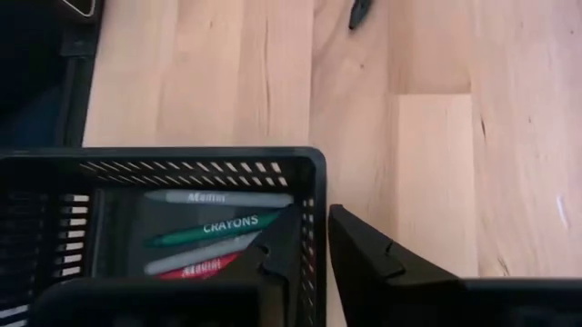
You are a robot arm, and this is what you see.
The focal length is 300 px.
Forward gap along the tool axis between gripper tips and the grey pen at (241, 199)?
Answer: 2.1 in
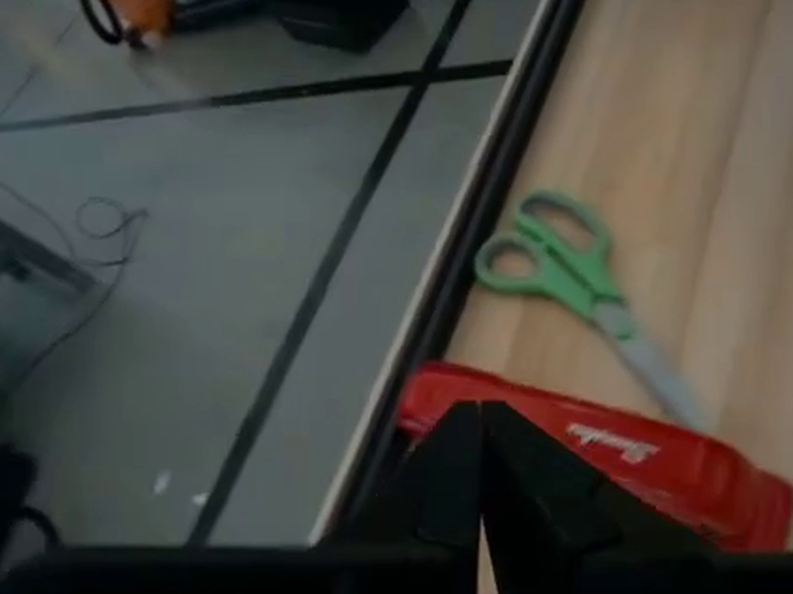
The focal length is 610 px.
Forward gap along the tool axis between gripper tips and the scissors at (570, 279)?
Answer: 9.3 in
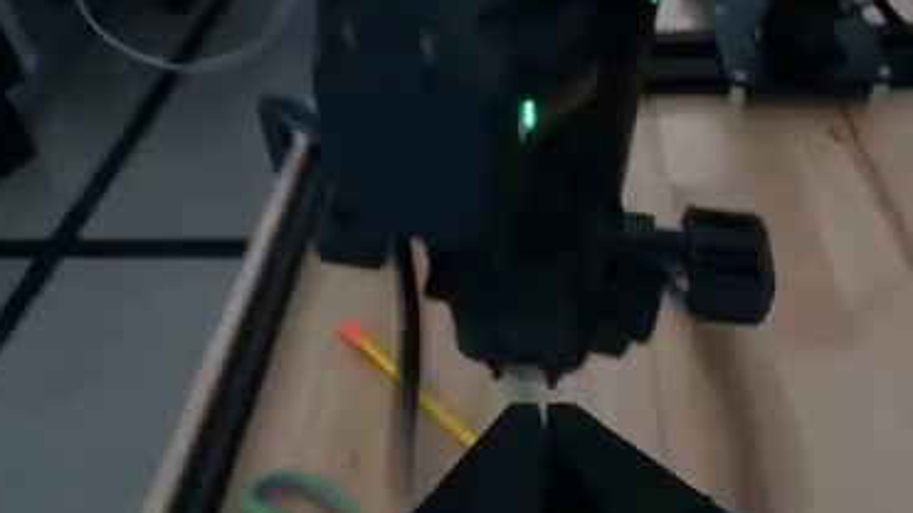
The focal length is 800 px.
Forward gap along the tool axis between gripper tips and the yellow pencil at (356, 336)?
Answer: 13.6 in
